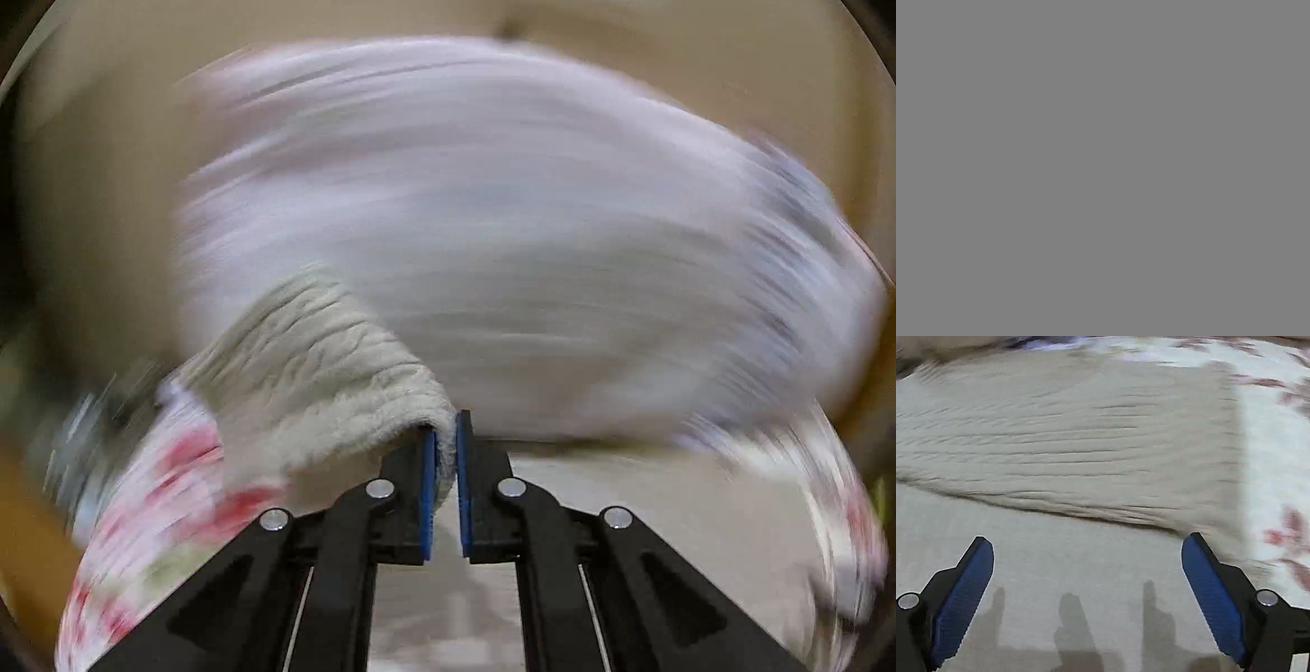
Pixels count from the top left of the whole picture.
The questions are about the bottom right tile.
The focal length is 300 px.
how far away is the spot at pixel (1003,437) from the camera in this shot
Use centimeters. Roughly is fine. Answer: 22 centimeters
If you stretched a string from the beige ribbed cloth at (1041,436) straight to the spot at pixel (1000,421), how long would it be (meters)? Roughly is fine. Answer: 0.04 meters
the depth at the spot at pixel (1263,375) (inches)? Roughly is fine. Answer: 9 inches
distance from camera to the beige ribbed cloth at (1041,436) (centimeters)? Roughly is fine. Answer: 21 centimeters
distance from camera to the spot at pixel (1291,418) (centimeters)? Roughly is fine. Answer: 21 centimeters
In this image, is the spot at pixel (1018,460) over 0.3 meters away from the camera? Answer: no
